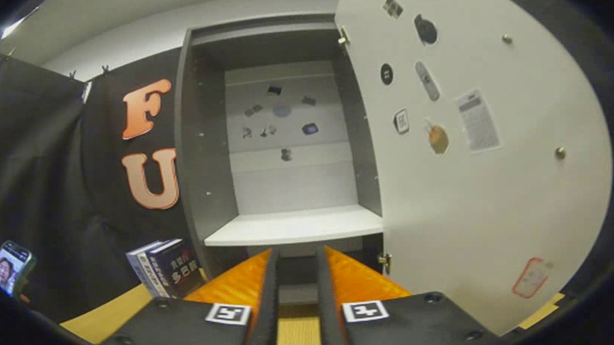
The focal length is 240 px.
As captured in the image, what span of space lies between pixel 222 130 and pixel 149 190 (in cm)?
53.4

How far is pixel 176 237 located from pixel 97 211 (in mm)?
490

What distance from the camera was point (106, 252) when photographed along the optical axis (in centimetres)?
83.8

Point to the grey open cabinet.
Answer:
(202,149)

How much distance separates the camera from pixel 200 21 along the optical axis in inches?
56.65

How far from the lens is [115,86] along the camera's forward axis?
0.97 m

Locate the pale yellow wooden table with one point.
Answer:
(108, 317)

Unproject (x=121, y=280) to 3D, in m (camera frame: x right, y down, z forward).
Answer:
(-0.908, 0.627, 0.836)

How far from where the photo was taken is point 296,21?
534mm

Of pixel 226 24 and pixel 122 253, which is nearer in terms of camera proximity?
pixel 226 24

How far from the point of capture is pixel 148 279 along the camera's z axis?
0.54m

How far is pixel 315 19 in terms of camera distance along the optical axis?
1.763ft

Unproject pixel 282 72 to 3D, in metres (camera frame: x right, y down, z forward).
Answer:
(-0.085, -0.407, 0.802)

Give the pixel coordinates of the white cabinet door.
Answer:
[485,187]

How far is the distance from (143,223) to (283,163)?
737 mm

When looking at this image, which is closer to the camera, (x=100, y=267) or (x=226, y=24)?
(x=226, y=24)

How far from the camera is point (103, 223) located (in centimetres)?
87.5

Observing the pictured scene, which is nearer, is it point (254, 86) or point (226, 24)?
point (226, 24)

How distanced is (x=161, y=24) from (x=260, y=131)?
5.729 feet

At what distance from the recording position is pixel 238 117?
79.1 cm
